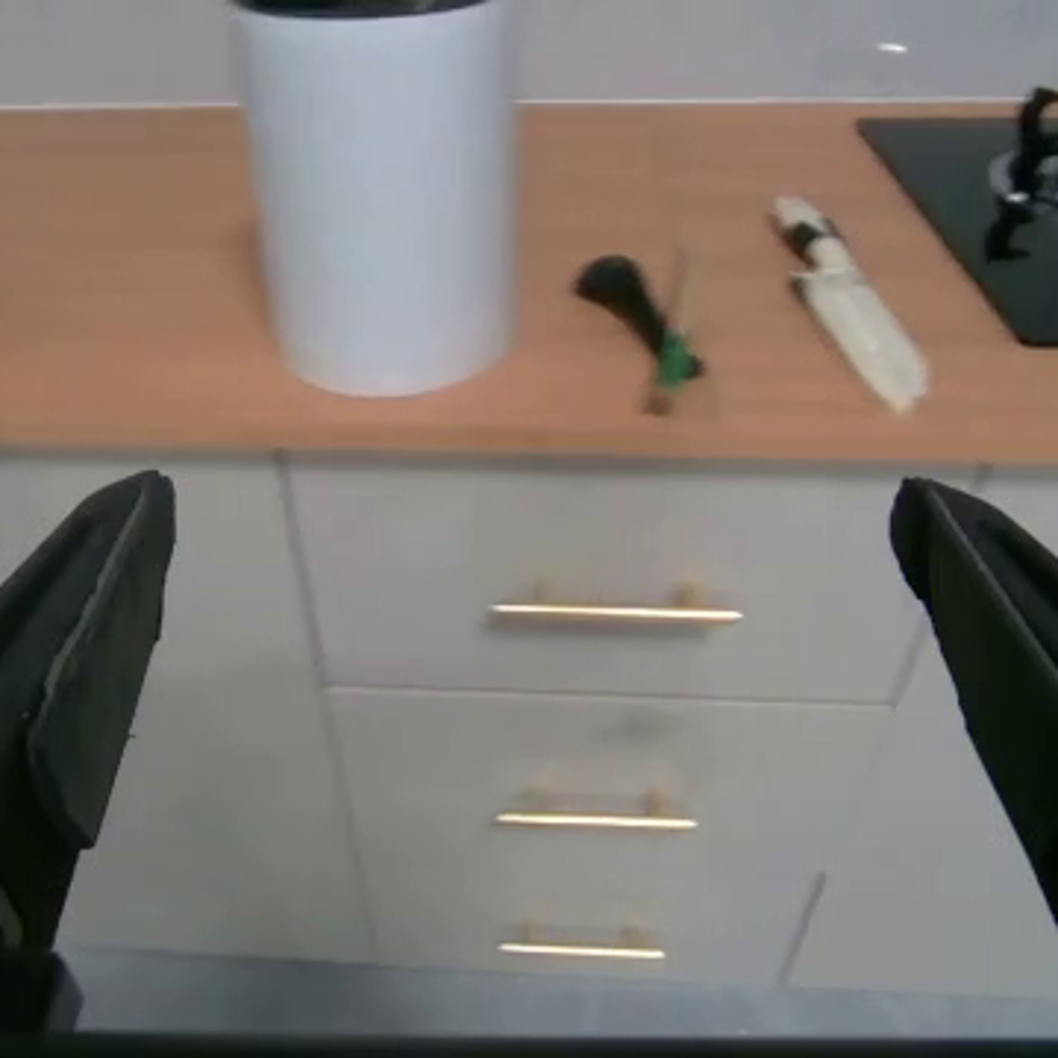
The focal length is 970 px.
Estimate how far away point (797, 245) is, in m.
0.64
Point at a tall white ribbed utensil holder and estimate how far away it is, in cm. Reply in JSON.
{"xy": [377, 74], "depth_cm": 41.6}
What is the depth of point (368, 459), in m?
0.53
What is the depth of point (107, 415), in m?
0.50
